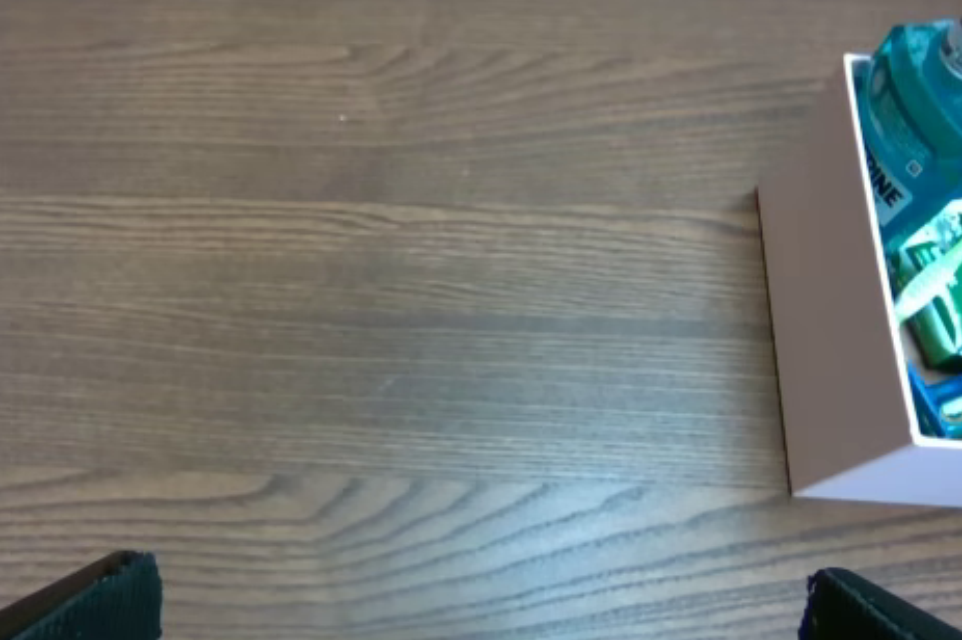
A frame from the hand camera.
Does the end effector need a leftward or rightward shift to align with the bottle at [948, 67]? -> It's right for the bottle at [948, 67].
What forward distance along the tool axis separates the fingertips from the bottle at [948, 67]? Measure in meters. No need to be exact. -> Approx. 0.20 metres.
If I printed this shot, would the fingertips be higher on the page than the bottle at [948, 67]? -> No.
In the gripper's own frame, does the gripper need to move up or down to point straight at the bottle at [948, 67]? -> Go up.
